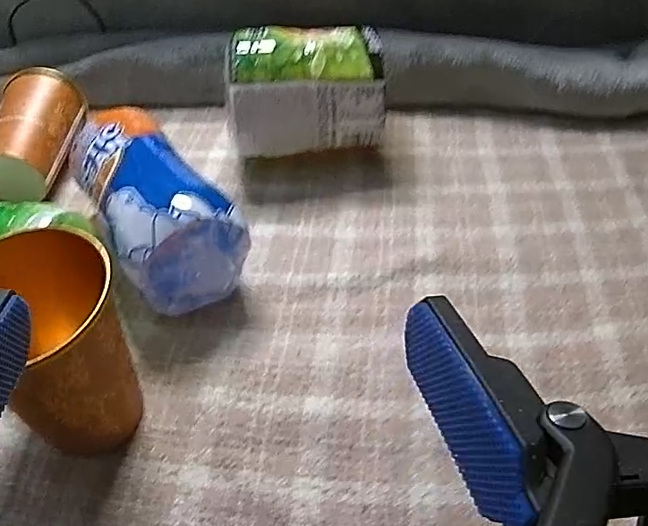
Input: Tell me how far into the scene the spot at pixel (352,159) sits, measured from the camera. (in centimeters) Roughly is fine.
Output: about 36 centimeters
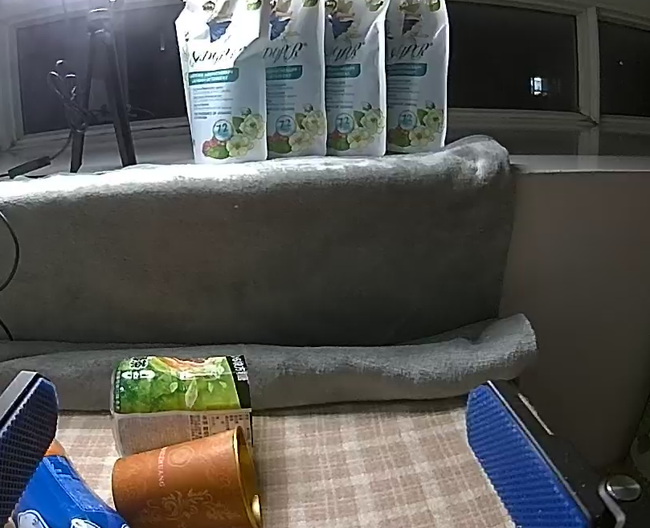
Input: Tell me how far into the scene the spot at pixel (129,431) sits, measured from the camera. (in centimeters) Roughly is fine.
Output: about 30 centimeters
